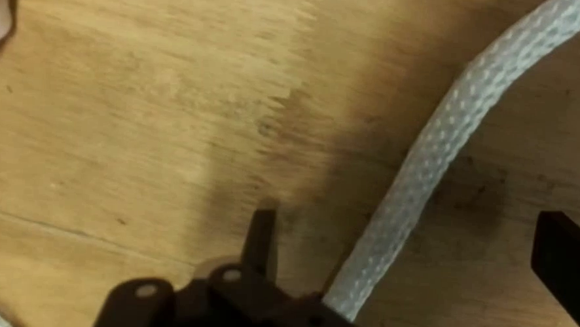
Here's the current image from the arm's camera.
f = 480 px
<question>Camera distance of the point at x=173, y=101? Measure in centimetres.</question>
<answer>Roughly 16.3 cm from the viewpoint.</answer>
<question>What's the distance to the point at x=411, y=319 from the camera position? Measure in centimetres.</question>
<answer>Somewhere near 18.2 cm.</answer>
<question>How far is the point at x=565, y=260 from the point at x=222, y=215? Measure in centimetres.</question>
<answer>Roughly 11.2 cm in a straight line.</answer>
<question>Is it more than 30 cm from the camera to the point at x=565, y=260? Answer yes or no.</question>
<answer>no</answer>
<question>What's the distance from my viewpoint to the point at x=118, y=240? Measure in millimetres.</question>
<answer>Maybe 181 mm.</answer>
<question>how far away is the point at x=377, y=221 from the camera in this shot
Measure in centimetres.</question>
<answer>Estimated at 16.1 cm.</answer>
